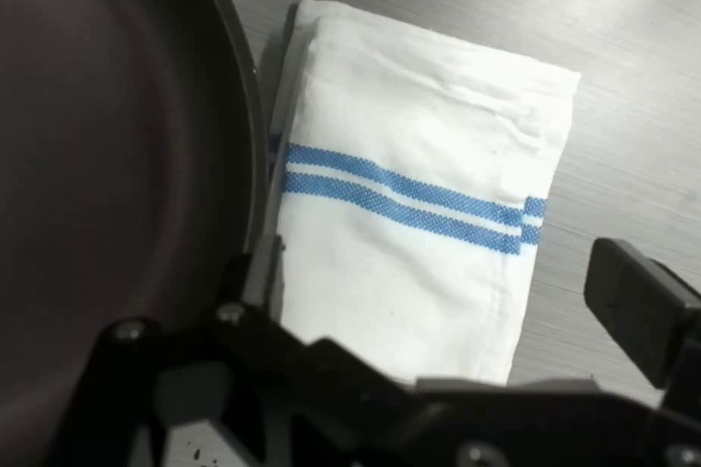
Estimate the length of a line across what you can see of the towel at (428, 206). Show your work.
Real size ≈ 14.2 cm
Edge pixels: (285, 171), (539, 233)
Apparent size = sqrt((539 - 285)^2 + (233 - 171)^2) = 261 px
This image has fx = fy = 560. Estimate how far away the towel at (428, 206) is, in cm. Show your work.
Depth = focal length * real size / apparent size = 560 * 14.2 / 261 = 30.5 cm
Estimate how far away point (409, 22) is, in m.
0.291
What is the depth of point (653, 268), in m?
0.139
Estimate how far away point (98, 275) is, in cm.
27.6
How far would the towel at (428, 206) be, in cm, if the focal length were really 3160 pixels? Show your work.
Depth = focal length * real size / apparent size = 3160 * 14.2 / 261 = 171.9 cm
